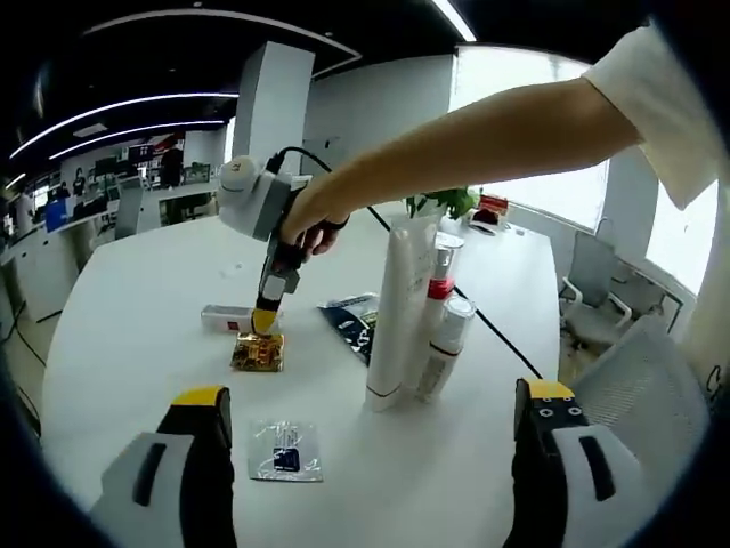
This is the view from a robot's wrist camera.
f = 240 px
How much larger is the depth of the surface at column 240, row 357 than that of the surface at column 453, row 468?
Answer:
Relative to the surface at column 453, row 468, the surface at column 240, row 357 is further back by 0.093 m.
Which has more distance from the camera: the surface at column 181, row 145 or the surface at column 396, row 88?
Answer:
Looking at the surface at column 396, row 88 and the surface at column 181, row 145, the one further back is the surface at column 181, row 145.
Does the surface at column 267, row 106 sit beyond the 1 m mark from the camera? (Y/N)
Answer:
Y
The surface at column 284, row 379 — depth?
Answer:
From the lens, the surface at column 284, row 379 is about 0.236 m away.
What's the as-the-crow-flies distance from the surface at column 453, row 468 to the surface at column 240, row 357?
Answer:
The surface at column 453, row 468 and the surface at column 240, row 357 are 0.261 m apart.
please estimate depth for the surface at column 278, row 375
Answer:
From where the picture was taken, the surface at column 278, row 375 is about 0.241 m away.
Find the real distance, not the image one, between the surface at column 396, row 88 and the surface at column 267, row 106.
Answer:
Measured in 3D, the distance from the surface at column 396, row 88 to the surface at column 267, row 106 is 1.502 m.
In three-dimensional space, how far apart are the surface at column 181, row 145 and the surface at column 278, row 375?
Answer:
Taking depth into account, the surface at column 181, row 145 and the surface at column 278, row 375 are 5.969 m apart.
